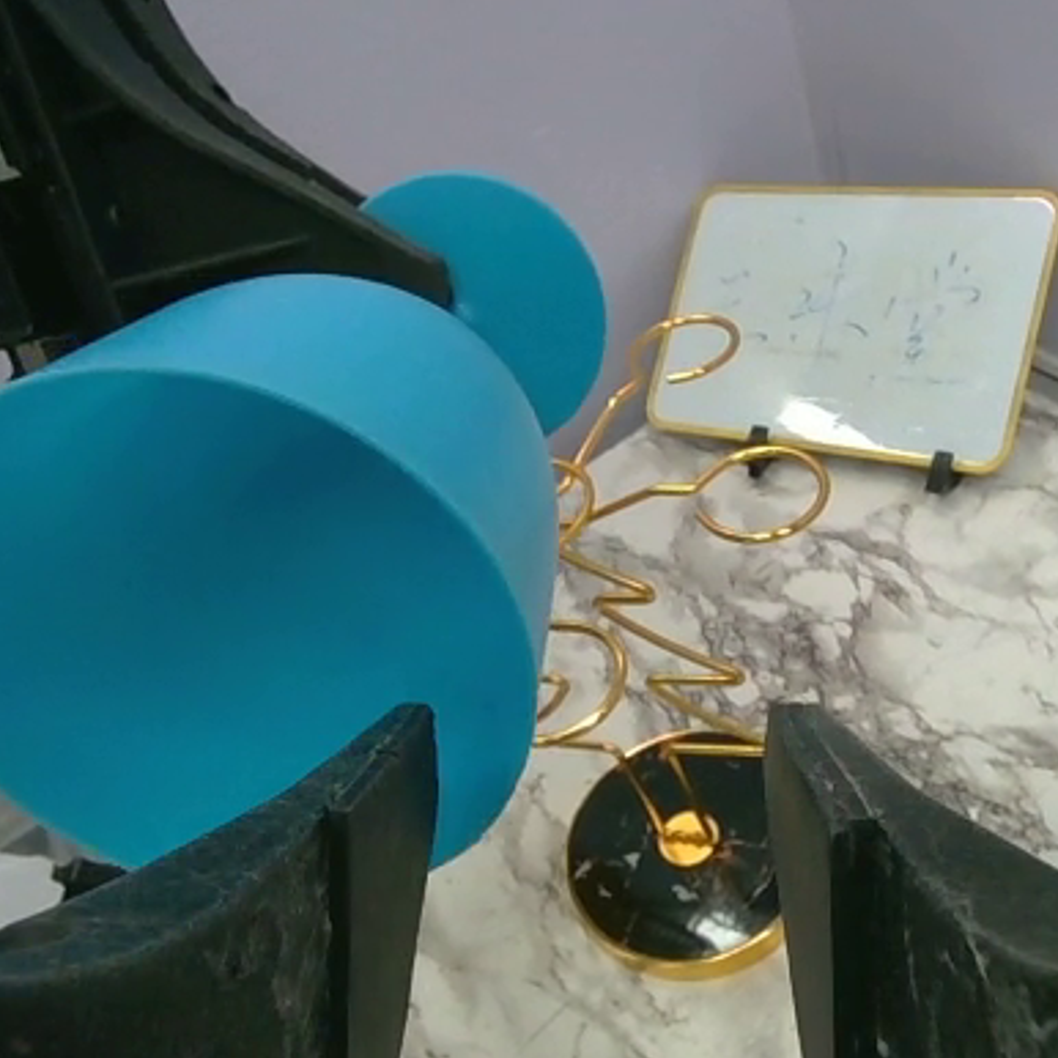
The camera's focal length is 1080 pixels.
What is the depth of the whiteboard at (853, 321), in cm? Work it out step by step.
Real size: about 20.8 cm
Opposite edges: (835, 451), (872, 190)
Size in the image = sqrt((872 - 835)^2 + (451 - 190)^2) = 264 px
Distance from the camera = focal length * real size / size in the image = 1080 * 20.8 / 264 = 85.1 cm
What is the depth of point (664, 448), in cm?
91.2
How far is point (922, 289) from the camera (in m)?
0.801
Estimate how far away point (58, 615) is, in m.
0.149
